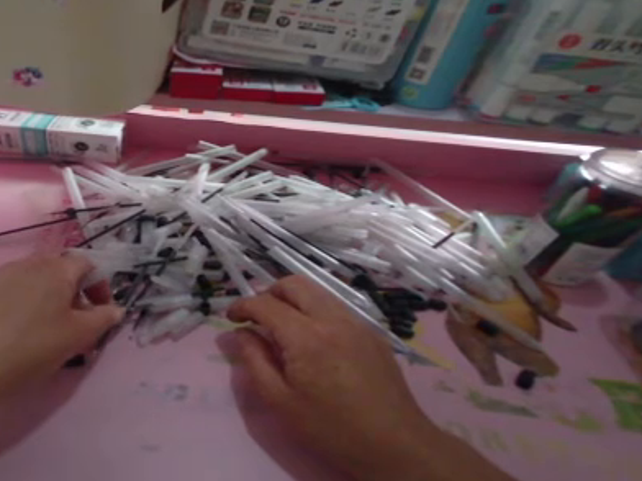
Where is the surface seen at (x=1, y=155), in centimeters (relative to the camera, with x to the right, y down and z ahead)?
(-33.2, -11.0, 46.6)

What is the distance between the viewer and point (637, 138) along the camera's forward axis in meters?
0.424

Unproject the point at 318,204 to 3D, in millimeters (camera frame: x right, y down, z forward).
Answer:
(-4, -41, 456)

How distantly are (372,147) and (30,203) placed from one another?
0.358 meters

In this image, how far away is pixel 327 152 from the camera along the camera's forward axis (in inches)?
21.89

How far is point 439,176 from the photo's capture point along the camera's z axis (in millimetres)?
574

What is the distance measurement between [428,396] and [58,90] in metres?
0.340

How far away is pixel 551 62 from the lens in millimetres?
356

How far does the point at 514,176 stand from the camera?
586mm

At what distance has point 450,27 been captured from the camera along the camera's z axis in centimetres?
35.2

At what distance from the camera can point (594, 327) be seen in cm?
47.1

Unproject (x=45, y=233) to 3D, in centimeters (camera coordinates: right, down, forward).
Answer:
(-22.7, -0.1, 39.6)

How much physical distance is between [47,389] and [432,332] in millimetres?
264

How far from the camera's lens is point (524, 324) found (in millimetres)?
451

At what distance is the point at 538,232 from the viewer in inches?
19.10
